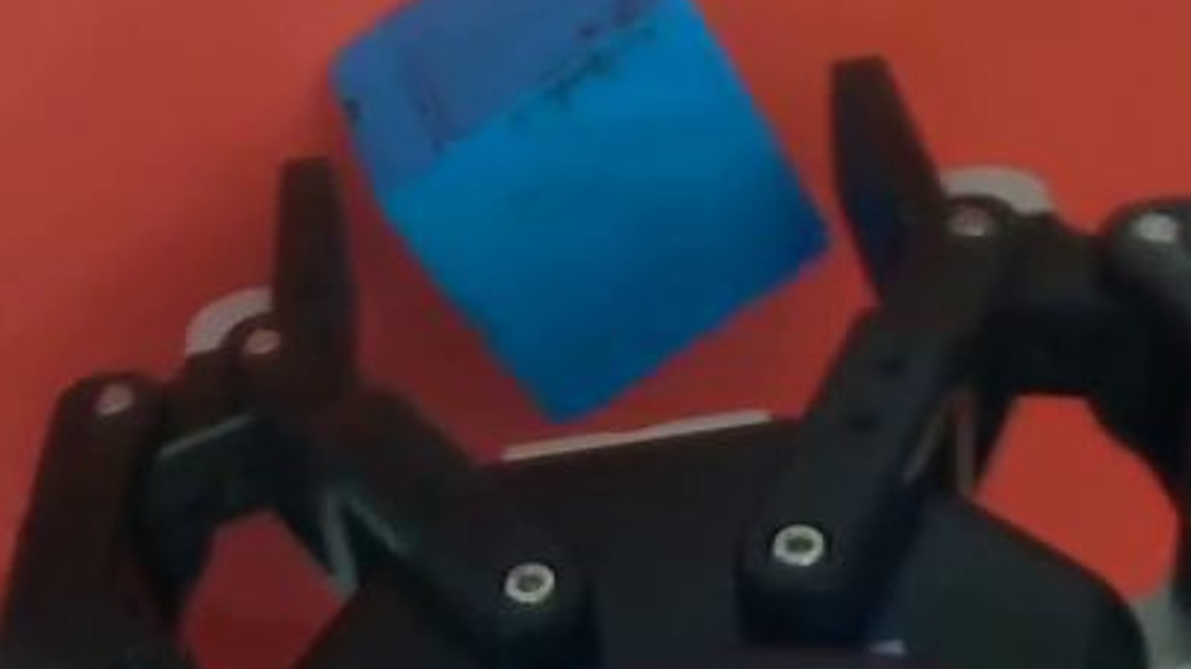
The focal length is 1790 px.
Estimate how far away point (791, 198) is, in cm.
24.5
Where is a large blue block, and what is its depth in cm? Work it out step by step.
Pixel: (567, 148)
Opposite edges: (420, 260), (723, 56)
Size in the image = √((723 − 420)² + (260 − 56)²) = 365 px
True size ≈ 4.8 cm
Depth = focal length × true size / size in the image = 1790 × 4.8 / 365 = 23.5 cm
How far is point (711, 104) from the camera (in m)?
0.236
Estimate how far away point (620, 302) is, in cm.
25.3
